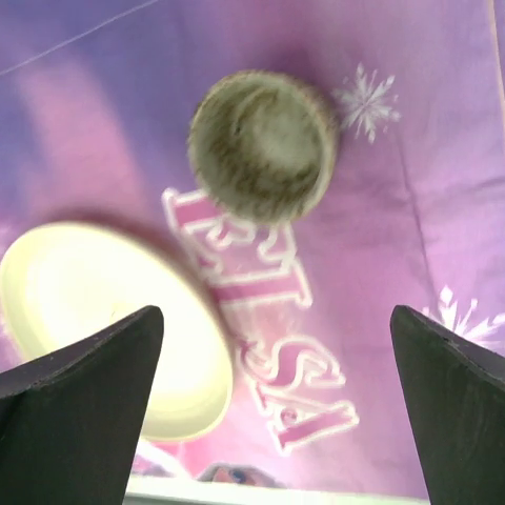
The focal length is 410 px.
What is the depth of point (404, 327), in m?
0.135
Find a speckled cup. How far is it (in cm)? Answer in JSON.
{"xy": [263, 128], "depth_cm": 22.1}
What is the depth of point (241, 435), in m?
0.347
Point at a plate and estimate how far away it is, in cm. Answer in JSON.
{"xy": [72, 278], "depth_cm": 31.5}
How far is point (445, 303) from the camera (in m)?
0.238
